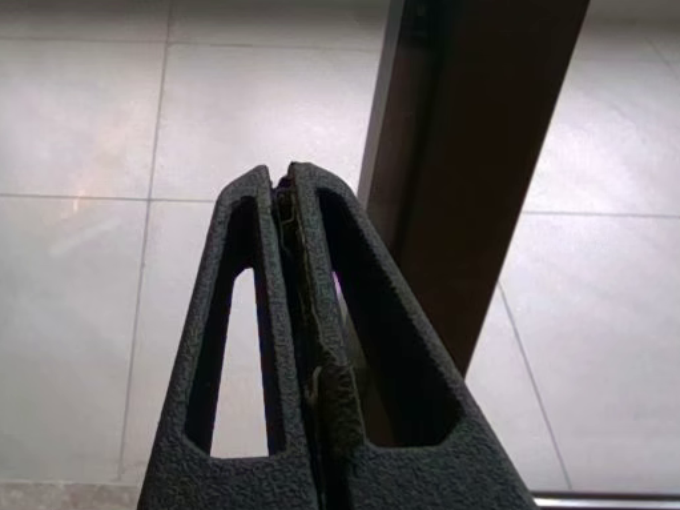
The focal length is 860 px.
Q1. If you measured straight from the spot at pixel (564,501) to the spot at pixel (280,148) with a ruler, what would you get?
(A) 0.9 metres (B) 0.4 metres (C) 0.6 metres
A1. (A) 0.9 metres

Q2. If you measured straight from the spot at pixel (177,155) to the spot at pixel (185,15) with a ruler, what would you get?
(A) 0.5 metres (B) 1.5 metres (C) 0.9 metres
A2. (A) 0.5 metres

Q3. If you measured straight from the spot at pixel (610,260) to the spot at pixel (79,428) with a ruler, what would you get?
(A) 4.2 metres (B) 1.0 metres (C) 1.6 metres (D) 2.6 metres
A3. (B) 1.0 metres

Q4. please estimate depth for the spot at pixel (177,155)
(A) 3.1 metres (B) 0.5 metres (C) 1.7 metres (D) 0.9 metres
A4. (C) 1.7 metres

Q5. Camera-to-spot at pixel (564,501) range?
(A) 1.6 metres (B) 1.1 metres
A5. (B) 1.1 metres

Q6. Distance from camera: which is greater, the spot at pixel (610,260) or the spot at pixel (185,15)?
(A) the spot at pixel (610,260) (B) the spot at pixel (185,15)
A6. (B) the spot at pixel (185,15)

